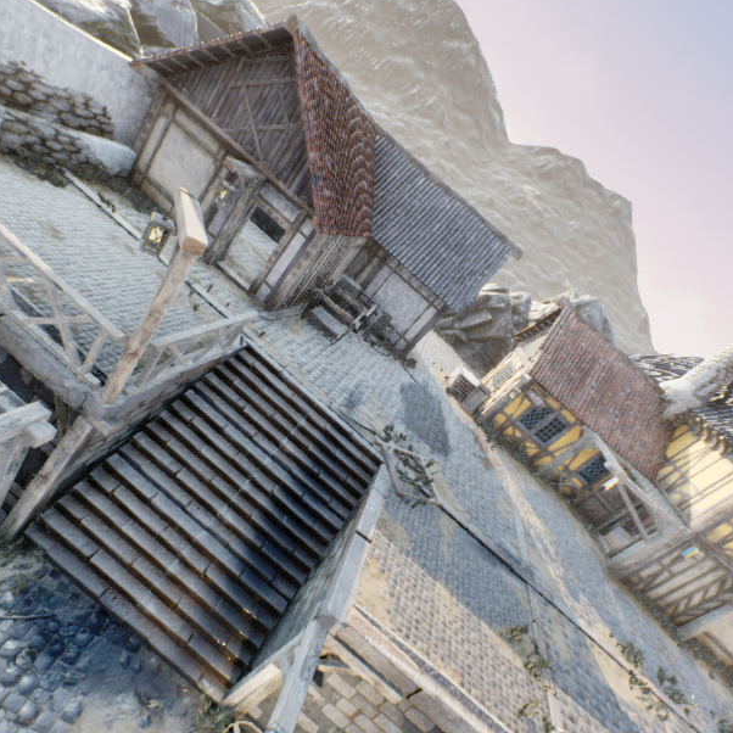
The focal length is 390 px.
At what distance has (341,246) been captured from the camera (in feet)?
40.4

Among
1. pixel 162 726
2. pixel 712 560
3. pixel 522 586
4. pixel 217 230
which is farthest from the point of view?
pixel 712 560

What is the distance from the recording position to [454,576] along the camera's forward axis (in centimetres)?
820

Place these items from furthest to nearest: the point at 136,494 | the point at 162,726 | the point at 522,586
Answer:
the point at 522,586
the point at 136,494
the point at 162,726

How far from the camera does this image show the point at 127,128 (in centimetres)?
1060

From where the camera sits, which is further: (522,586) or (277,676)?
(522,586)

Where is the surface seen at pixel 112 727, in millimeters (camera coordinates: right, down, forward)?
(-3774, 5366, 5834)

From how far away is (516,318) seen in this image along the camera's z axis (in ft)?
79.3

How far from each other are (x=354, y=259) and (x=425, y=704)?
1356cm

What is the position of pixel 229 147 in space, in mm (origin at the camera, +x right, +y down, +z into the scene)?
(-3592, -5735, 10153)

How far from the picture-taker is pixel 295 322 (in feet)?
39.6

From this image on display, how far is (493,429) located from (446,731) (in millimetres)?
11612

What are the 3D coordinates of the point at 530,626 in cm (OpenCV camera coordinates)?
(361, 572, 865)

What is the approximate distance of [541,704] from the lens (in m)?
7.16

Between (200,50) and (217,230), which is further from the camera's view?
(217,230)

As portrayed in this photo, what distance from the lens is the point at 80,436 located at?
5946 millimetres

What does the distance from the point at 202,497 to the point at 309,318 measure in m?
6.41

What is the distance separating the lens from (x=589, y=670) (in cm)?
886

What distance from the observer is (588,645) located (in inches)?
376

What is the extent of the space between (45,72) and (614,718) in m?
18.4

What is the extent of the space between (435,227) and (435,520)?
35.4ft

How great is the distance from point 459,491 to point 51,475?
919 centimetres

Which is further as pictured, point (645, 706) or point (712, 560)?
point (712, 560)
